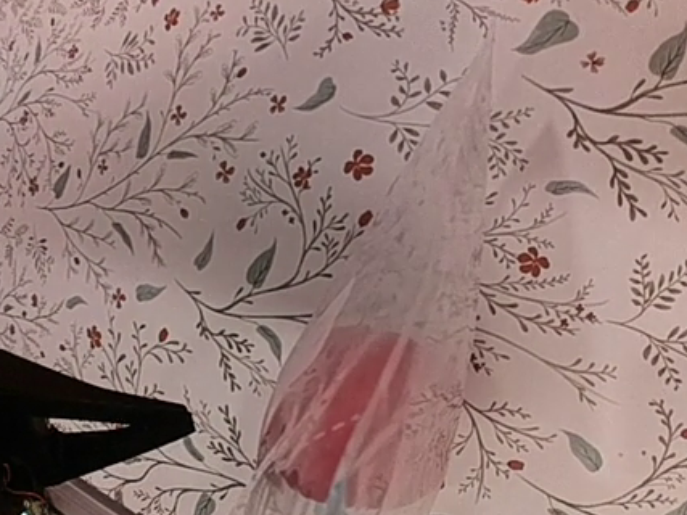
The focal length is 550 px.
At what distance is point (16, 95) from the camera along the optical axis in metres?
0.472

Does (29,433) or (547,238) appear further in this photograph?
(547,238)

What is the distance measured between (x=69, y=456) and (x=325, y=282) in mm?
162

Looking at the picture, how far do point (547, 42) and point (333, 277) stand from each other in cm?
16.7

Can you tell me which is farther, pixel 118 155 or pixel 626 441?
pixel 118 155

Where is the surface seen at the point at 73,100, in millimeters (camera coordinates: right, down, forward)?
(-229, -138, 420)

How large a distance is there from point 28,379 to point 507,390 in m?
0.210

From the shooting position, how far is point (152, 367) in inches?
14.44

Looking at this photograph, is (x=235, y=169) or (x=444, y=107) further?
(x=235, y=169)

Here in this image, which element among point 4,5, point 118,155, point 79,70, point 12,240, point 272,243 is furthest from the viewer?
point 4,5

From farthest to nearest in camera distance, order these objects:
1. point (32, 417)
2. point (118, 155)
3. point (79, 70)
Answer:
point (79, 70) > point (118, 155) > point (32, 417)

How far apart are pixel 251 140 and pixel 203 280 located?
0.093 m

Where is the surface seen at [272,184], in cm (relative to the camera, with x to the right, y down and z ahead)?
(-4.1, -4.3, 31.9)

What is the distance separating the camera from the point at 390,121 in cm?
28.4

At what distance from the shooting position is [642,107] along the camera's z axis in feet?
0.735

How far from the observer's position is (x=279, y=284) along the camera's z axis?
12.42 inches

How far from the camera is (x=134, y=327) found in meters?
0.375

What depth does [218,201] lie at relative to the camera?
1.109ft

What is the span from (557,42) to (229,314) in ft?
0.795

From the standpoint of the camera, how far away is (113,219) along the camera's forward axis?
387mm

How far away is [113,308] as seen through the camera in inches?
15.21

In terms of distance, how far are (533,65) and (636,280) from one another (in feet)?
0.374

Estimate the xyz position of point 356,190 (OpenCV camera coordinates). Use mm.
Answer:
(7, -36, 293)
